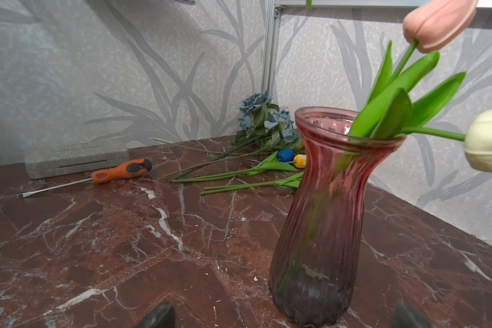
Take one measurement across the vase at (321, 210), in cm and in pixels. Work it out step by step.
True size: about 22.4 cm
Edge pixels: (286, 316), (354, 112)
Apparent size = sqrt((354 - 286)^2 + (316 - 112)^2) = 215 px
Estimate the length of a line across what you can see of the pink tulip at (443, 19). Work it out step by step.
True size: about 3.1 cm
Edge pixels: (432, 0), (454, 38)
Apparent size = sqrt((454 - 432)^2 + (38 - 0)^2) = 44 px
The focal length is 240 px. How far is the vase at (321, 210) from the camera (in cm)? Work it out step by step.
Distance from the camera = focal length * true size / apparent size = 240 * 22.4 / 215 = 25.0 cm
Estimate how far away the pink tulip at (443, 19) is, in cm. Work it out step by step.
Distance from the camera = focal length * true size / apparent size = 240 * 3.1 / 44 = 16.9 cm
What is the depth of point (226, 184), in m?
0.526
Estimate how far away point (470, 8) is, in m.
0.169
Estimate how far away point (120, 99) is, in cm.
63.1
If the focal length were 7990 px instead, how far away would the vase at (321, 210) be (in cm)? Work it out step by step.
Distance from the camera = focal length * true size / apparent size = 7990 * 22.4 / 215 = 832.4 cm
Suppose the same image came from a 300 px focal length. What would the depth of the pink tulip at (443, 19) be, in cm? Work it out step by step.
Distance from the camera = focal length * true size / apparent size = 300 * 3.1 / 44 = 21.1 cm
